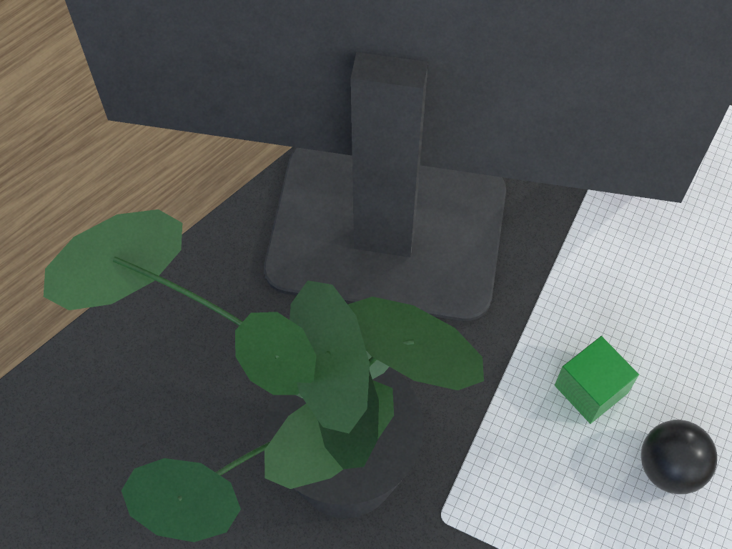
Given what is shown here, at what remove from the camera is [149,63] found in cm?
90.6

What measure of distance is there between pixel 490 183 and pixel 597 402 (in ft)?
0.85

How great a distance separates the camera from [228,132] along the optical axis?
0.98m

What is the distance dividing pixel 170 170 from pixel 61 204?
189 millimetres

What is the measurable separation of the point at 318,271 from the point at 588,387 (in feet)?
0.91

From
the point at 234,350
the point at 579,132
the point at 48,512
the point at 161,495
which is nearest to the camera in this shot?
the point at 161,495

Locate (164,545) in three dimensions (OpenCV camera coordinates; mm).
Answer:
(-172, 233, 954)

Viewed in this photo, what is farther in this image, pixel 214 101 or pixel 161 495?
pixel 214 101

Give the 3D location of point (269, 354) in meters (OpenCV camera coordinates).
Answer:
(-0.062, 0.051, 0.710)

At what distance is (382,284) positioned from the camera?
1056 millimetres

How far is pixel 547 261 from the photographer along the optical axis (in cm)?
107.8

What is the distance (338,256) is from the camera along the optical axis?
1.07 metres

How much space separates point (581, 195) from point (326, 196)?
255 mm

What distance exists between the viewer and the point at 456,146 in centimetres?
93.6

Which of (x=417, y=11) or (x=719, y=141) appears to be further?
(x=719, y=141)

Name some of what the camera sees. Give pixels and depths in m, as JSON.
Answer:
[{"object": "ball", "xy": [679, 457], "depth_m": 0.925}]

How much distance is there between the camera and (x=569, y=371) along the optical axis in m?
0.97

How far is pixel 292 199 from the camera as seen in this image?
109.8 cm
